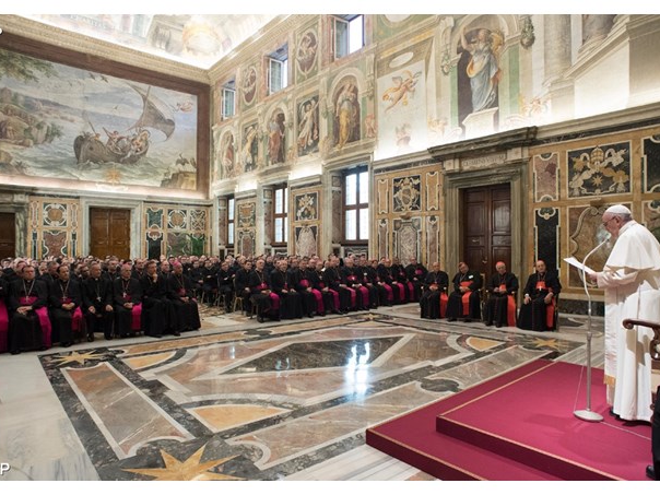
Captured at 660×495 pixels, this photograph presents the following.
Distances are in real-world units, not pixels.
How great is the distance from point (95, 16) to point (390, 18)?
1293cm

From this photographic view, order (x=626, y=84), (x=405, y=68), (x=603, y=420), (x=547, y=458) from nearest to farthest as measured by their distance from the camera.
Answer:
(x=547, y=458), (x=603, y=420), (x=626, y=84), (x=405, y=68)

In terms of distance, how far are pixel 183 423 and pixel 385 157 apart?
407 inches

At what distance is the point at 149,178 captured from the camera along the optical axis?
60.3 feet

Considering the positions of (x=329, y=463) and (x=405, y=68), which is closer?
(x=329, y=463)

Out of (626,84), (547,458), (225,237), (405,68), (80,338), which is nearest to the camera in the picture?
(547,458)

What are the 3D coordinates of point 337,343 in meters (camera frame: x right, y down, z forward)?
(0.11, 1.53, 6.55)

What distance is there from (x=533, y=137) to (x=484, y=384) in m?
6.76

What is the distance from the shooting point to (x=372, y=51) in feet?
42.0

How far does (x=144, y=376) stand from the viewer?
4.83 m

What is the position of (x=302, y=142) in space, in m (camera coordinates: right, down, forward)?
(-1.05, -3.94, 15.39)

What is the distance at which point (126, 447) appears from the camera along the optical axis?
307cm

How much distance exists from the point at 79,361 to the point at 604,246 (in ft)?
31.5

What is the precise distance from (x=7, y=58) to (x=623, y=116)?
19.6 metres

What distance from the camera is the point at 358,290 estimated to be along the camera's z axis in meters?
10.3

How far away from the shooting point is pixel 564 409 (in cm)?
350

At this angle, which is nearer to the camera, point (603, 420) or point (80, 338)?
point (603, 420)

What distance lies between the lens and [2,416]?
362 cm

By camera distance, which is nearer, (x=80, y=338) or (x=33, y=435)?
(x=33, y=435)

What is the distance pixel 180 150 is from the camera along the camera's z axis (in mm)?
19384

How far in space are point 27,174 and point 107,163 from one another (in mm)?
2886

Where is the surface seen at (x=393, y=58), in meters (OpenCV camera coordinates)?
(1.89, -5.61, 12.21)

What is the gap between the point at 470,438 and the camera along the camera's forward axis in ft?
10.2
